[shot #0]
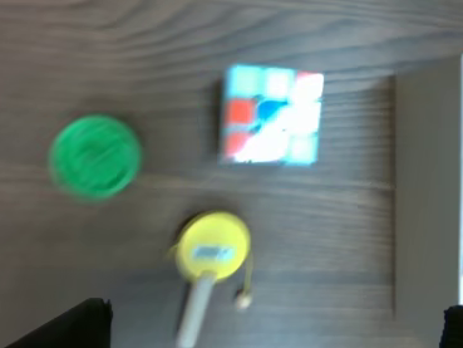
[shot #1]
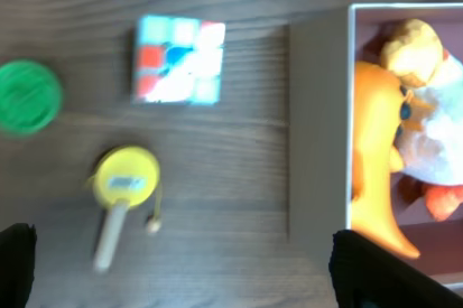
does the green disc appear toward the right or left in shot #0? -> left
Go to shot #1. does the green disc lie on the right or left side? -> left
